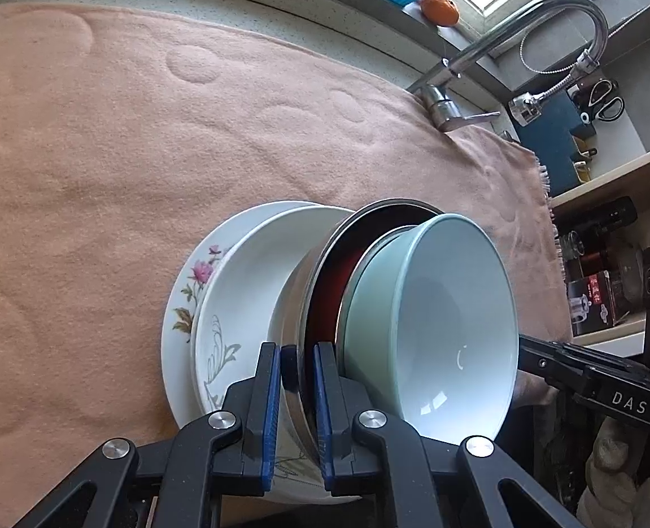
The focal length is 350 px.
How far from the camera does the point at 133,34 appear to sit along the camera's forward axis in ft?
0.74

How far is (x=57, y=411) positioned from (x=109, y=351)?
5.0cm

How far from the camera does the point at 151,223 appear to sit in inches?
7.92

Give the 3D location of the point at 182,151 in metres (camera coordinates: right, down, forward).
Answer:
(-0.101, -0.081, 0.223)

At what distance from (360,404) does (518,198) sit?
0.59 m

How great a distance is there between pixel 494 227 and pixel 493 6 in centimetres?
58.6

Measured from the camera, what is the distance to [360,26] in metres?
0.45

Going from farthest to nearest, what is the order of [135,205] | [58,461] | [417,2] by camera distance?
[417,2], [135,205], [58,461]

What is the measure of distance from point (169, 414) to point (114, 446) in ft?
0.43

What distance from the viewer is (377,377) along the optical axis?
0.336ft

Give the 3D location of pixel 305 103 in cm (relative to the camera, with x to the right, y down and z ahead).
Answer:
(-1.7, -15.6, 31.1)

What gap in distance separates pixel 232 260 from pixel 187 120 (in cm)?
13.7

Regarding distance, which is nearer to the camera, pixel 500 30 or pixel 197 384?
pixel 197 384

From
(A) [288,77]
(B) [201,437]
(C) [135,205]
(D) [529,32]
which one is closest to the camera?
(B) [201,437]

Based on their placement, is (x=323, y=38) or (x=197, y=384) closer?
(x=197, y=384)

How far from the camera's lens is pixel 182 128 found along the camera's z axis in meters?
0.23

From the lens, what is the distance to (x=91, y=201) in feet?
0.59

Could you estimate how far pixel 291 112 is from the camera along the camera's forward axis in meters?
0.29

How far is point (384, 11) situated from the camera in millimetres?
439

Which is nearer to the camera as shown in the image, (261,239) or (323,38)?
(261,239)

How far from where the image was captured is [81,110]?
0.608ft

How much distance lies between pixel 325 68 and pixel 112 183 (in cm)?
27.1

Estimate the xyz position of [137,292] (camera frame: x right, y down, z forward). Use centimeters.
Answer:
(-11.1, 1.7, 18.5)
